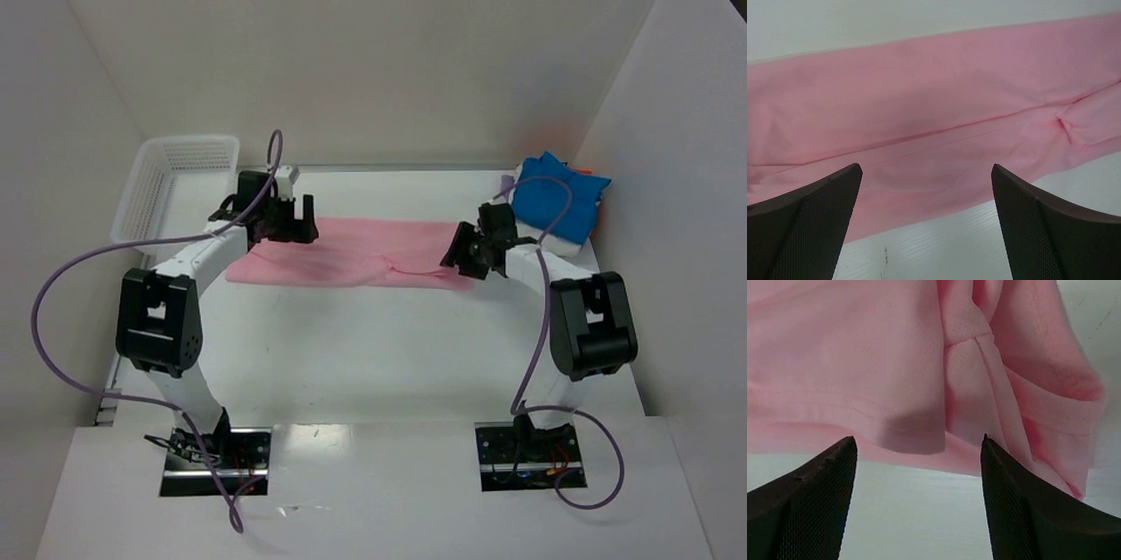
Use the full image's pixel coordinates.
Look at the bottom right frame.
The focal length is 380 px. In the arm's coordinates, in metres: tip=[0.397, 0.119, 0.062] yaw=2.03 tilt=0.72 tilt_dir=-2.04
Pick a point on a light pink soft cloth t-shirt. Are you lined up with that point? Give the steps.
Light pink soft cloth t-shirt: pixel (806, 293)
Where the gripper would land if it went straight down: (939, 430)
Error right in the image: about -0.081 m
Error up in the image: about 0.055 m
Image right, in the arm's axes = (cos(yaw), sin(yaw)) = (cos(2.03), sin(2.03)) = (-0.443, 0.896)
Image up, in the arm's axes = (-sin(yaw), cos(yaw)) = (-0.896, -0.443)
Move = error right * image right + error up * image up = -0.081 * (-0.443, 0.896) + 0.055 * (-0.896, -0.443) = (-0.013, -0.097) m
Goal = tip + move = (0.397, 0.119) + (-0.013, -0.097) = (0.384, 0.022) m
Length of the move = sqrt((-0.013)^2 + (-0.097)^2) = 0.098 m
Lined up (within 0.02 m)? 0.098 >= 0.02, so no
